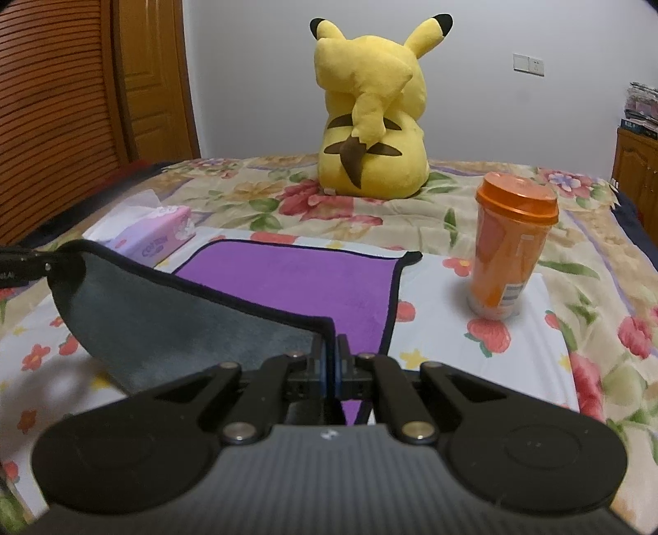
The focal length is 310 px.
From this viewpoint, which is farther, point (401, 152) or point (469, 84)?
point (469, 84)

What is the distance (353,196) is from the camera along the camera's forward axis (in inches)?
24.28

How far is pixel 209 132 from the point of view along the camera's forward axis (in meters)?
1.791

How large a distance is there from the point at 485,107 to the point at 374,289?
4.734ft

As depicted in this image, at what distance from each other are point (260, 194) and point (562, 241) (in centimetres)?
66.9

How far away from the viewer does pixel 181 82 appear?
1516 millimetres

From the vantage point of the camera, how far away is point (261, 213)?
1.938 feet

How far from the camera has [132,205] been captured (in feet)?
1.393

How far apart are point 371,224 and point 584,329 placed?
0.381 m

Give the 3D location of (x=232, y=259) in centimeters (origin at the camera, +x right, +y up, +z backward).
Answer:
(-13.8, 1.6, -40.8)

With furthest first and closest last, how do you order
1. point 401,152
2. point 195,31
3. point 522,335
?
point 195,31 → point 401,152 → point 522,335

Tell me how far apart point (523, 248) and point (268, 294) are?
26.7cm

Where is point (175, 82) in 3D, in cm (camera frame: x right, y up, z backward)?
(-98.8, 118.9, -146.9)

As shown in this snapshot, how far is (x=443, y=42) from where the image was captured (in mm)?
1119

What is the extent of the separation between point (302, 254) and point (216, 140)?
1801mm

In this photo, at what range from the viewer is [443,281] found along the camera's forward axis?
348 mm

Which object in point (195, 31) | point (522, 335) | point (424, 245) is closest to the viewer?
point (522, 335)

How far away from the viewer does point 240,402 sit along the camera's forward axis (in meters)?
0.066

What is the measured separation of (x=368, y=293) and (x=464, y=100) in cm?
143.5

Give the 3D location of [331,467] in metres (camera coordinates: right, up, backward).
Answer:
(0.000, -0.035, -0.046)

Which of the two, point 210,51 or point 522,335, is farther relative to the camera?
point 210,51

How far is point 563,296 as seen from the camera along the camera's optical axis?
0.317m

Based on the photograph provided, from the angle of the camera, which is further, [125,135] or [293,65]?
[293,65]
